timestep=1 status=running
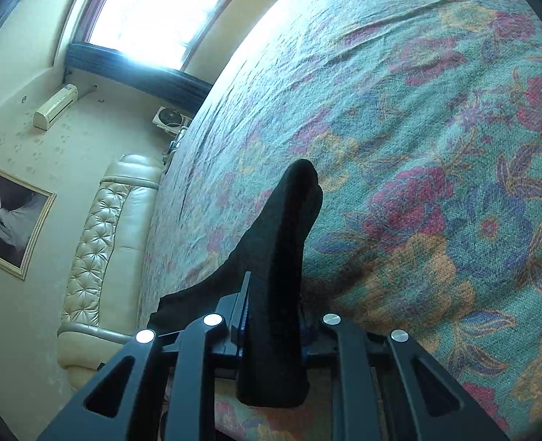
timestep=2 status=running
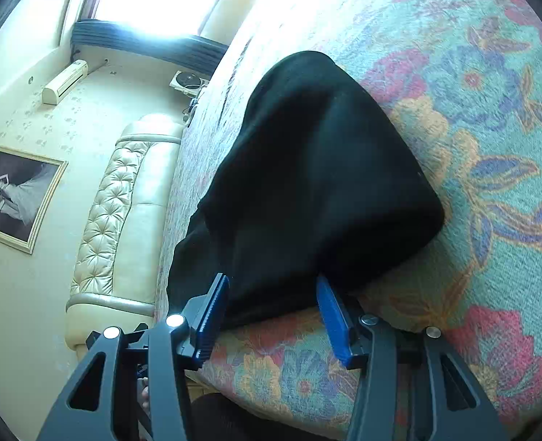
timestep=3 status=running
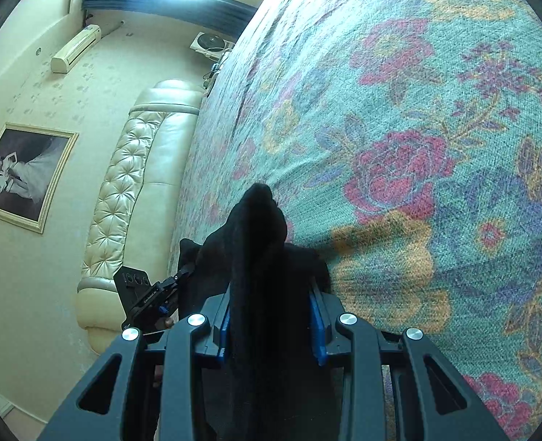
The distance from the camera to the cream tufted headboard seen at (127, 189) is 125.3 centimeters.
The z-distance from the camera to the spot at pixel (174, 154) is 135.8 centimeters.
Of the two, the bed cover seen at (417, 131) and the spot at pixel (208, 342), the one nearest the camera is the spot at pixel (208, 342).
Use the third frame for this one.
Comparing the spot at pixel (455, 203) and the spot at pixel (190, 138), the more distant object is the spot at pixel (190, 138).
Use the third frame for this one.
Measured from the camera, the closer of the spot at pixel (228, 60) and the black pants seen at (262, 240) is the black pants seen at (262, 240).
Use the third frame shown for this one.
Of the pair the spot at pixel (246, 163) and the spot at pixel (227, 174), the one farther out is the spot at pixel (227, 174).
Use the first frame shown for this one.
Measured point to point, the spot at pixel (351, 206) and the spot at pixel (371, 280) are 6.6 centimeters apart.
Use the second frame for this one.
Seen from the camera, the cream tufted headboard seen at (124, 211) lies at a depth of 127.3 centimeters.
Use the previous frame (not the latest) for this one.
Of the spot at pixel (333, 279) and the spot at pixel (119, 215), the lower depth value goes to the spot at pixel (333, 279).
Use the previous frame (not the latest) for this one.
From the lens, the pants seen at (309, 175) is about 12.7 centimeters away.
